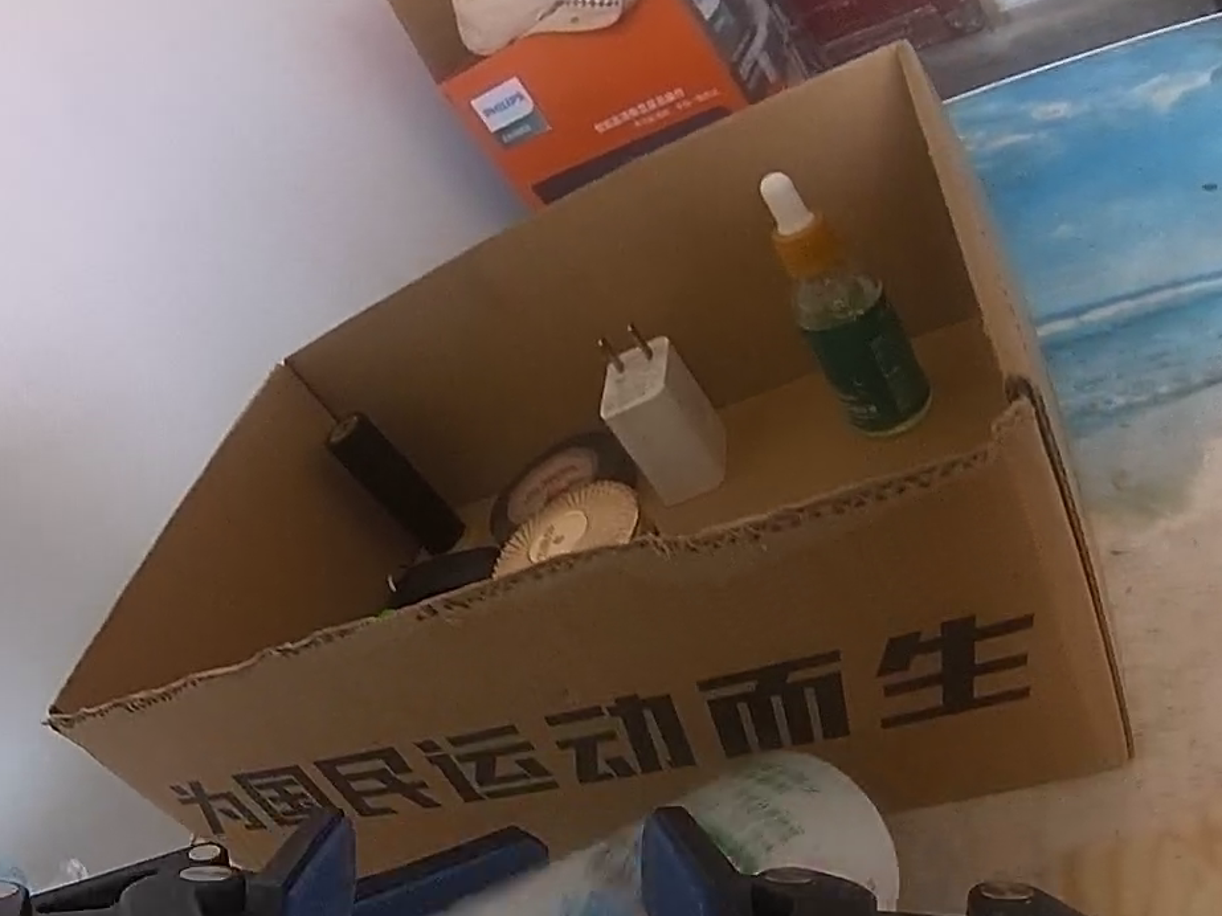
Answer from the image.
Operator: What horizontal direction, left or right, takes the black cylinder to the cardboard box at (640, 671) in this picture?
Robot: right
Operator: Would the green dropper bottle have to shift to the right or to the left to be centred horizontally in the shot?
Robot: left
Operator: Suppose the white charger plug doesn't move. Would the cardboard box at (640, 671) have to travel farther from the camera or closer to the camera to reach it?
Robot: farther
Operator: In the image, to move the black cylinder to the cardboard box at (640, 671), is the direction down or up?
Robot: down
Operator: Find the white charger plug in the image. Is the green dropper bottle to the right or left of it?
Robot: right
